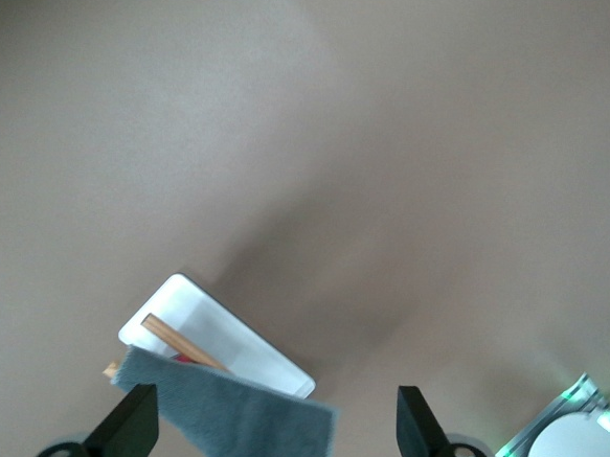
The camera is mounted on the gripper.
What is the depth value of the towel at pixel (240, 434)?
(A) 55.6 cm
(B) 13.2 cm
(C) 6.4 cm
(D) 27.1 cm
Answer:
(D)
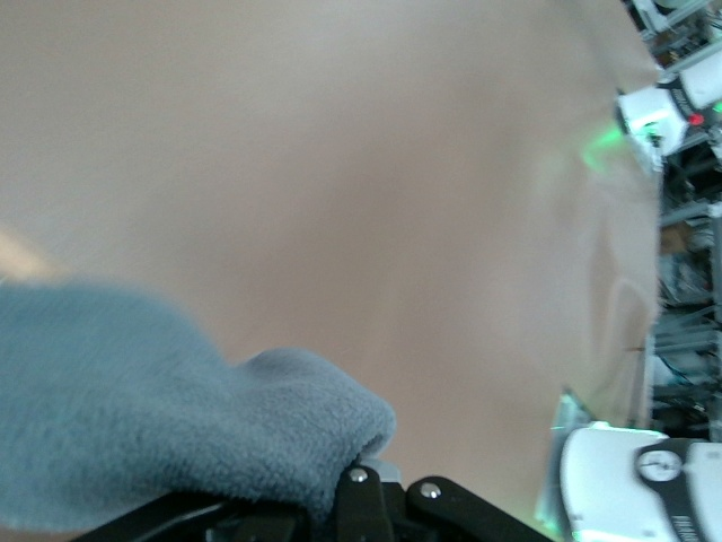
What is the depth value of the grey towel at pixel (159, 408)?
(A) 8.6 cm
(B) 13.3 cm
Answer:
(B)
